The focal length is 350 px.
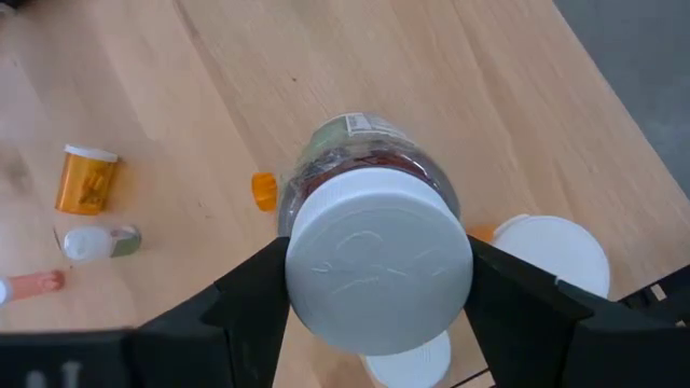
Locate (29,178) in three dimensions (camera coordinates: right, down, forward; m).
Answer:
(-0.359, -0.019, 0.393)

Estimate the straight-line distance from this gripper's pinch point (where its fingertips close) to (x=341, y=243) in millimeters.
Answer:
28

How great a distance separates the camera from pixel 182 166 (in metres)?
0.372

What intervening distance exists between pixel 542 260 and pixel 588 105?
4.58 inches

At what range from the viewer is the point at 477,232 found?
0.650 feet

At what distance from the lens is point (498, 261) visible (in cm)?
8.4

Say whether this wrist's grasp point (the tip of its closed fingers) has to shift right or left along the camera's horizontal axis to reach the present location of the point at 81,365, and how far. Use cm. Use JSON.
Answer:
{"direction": "left", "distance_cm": 3.7}

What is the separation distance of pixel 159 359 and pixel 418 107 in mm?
194

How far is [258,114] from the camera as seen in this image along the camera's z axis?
0.718ft

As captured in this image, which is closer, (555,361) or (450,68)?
(555,361)

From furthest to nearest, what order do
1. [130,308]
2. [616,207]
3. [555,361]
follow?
[130,308] → [616,207] → [555,361]

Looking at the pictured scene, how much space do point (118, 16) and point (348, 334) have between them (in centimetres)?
46.7

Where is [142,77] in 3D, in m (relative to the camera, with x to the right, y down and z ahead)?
(-0.226, -0.132, 0.386)

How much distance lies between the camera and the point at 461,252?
0.283 feet

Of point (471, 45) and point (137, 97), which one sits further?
point (137, 97)

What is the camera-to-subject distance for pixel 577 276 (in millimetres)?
132

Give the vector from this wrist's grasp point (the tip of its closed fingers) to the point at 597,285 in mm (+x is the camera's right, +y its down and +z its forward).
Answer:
(85, 16, 22)

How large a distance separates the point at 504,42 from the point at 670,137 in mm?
1105

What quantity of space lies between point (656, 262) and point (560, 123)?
0.298ft

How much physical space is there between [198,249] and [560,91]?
34.1cm

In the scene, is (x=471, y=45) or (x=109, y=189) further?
(x=109, y=189)

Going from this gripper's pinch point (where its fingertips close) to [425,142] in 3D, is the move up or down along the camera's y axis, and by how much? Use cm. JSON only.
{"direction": "up", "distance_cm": 5.0}

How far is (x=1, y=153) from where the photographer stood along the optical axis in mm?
399

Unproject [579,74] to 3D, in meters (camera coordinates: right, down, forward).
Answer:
(0.134, -0.069, 0.198)

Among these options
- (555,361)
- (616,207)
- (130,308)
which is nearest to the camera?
(555,361)

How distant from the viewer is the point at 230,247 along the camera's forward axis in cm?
35.9

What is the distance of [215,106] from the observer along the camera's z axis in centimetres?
37.2
